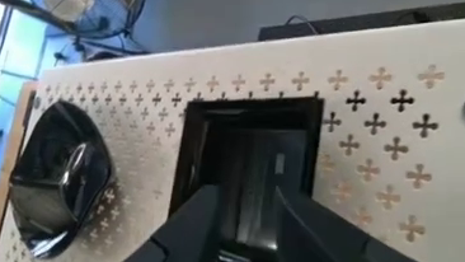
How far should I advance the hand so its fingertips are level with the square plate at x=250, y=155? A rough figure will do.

5 centimetres ahead.

